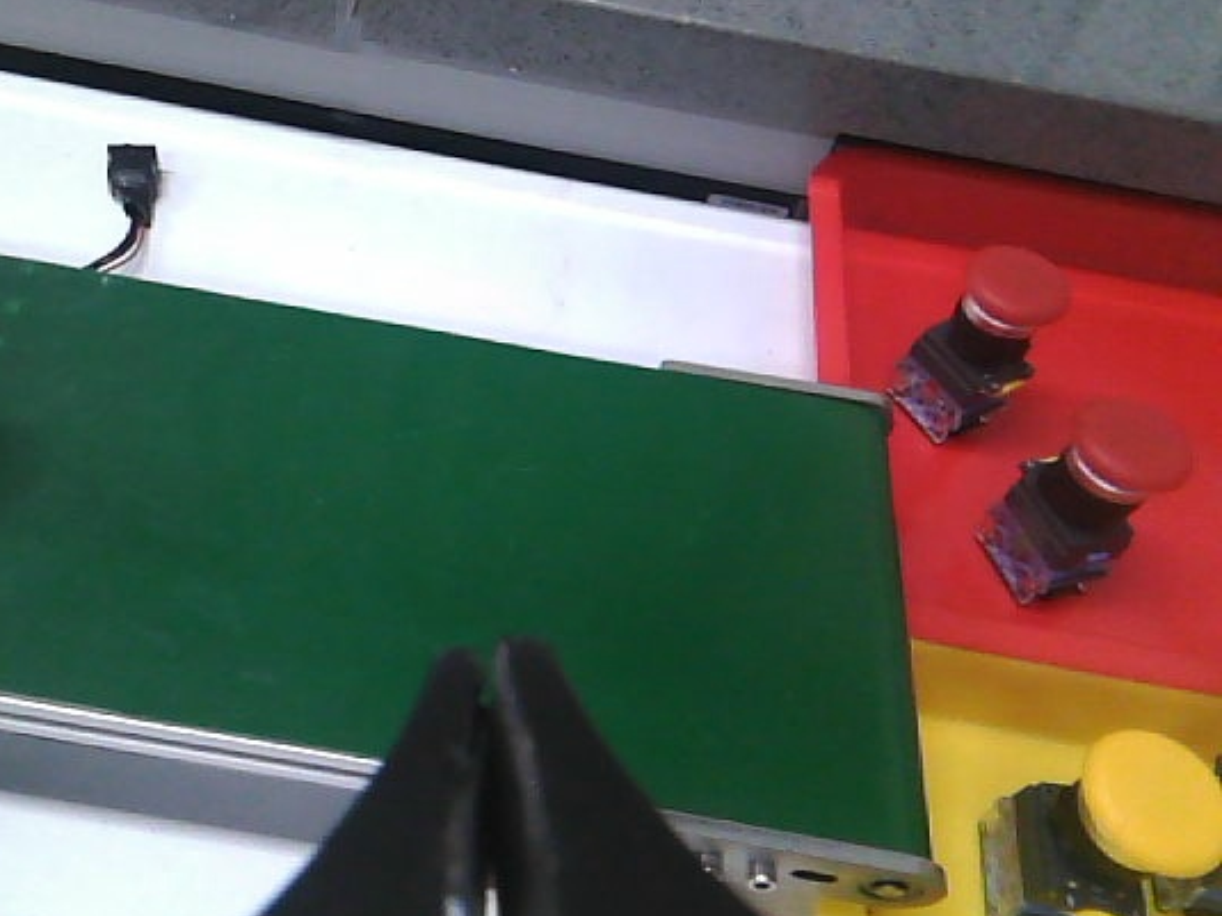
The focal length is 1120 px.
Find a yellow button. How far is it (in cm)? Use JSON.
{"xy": [1147, 793], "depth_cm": 29.1}
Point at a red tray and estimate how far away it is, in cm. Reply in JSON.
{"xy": [898, 222], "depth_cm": 52.5}
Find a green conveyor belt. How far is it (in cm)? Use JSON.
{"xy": [204, 510], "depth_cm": 32.5}
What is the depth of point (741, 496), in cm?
34.8
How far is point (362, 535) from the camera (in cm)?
32.5
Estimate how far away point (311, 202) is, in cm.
50.9
